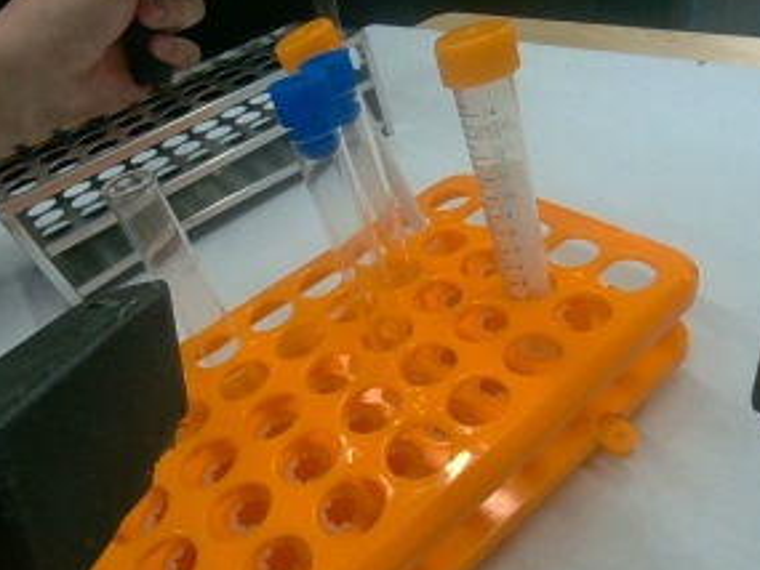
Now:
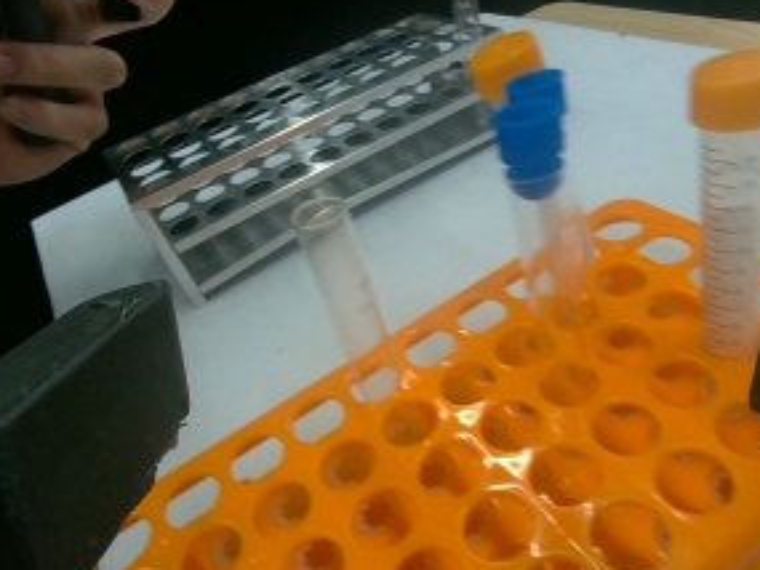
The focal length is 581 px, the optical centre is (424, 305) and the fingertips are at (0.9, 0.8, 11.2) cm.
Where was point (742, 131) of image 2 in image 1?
[477, 86]
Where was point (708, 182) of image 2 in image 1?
[467, 136]
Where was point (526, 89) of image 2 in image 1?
[316, 64]
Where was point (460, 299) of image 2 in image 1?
[301, 273]
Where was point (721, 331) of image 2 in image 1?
[510, 273]
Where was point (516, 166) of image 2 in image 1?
[295, 128]
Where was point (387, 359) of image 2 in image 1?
[231, 331]
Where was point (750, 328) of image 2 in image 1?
[531, 268]
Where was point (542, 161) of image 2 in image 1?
[318, 121]
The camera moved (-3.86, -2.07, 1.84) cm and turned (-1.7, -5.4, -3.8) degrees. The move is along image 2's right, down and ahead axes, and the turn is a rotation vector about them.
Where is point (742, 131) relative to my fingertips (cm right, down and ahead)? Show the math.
Same point in image 1: (477, 86)
Lens distortion: small
Corrected for the turn = (477, 86) rotated by (1.7, 5.4, 3.8) degrees = (549, 69)
Shift in x = 549 − 742 = -193 px
Pixels from centre = 549 − 424 = 125 px
Depth = (focal length × move right − pixels from centre × move ahead) ÷ shift = (581 × (-3.86) − 125 × 1.84) ÷ (-193) = (-2242.66 − 230) ÷ (-193) = -2472.66 ÷ (-193) = 12.8 cm
Right of the camera = (x − centre x) × depth ÷ focal length = (742 − 424) × 12.8 ÷ 581 = 7.0 cm
Down from the camera = (y − centre y) × depth ÷ focal length = (131 − 305) × 12.8 ÷ 581 = -3.8 cm
From the fingertips = (right, down, depth) − fingertips = (7.0, -3.8, 12.8) − (0.9, 0.8, 11.2) = (6.1, -4.6, 1.6) cm
Is that point where the fingertips would close? no
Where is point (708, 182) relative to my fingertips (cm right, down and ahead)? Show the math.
Same point in image 1: (467, 136)
Lens distortion: small
Corrected for the turn = (467, 136) rotated by (1.7, 5.4, 3.8) degrees = (535, 120)
Shift in x = 535 − 708 = -173 px
Pixels from centre = 535 − 424 = 111 px
Depth = (focal length × move right − pixels from centre × move ahead) ÷ shift = (581 × (-3.86) − 111 × 1.84) ÷ (-173) = (-2242.66 − 204.24) ÷ (-173) = -2446.9 ÷ (-173) = 14.1 cm
Right of the camera = (x − centre x) × depth ÷ focal length = (708 − 424) × 14.1 ÷ 581 = 6.9 cm
Down from the camera = (y − centre y) × depth ÷ focal length = (182 − 305) × 14.1 ÷ 581 = -3.0 cm
From the fingertips = (right, down, depth) − fingertips = (6.9, -3.0, 14.1) − (0.9, 0.8, 11.2) = (6.0, -3.8, 2.9) cm
Is that point where the fingertips would close? no
